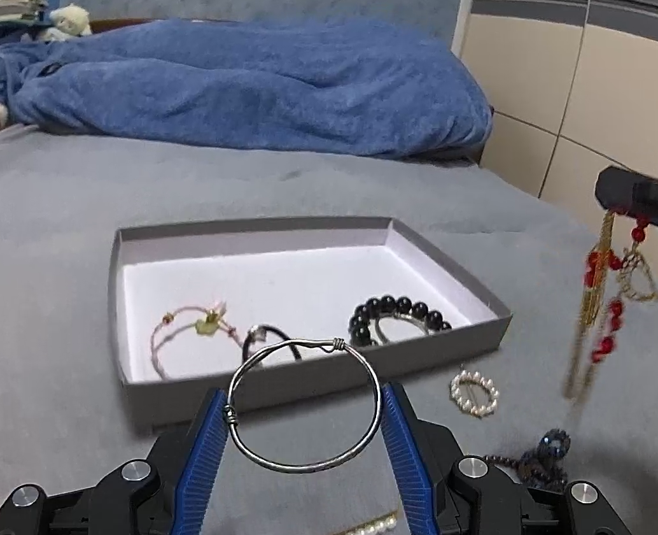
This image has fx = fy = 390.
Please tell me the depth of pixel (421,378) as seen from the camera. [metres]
Somewhere near 0.262 m.
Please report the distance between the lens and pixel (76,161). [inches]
Its depth is about 22.4 in.
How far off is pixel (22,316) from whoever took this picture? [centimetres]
Somewhere near 22.9 cm.
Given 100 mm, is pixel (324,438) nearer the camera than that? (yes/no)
No
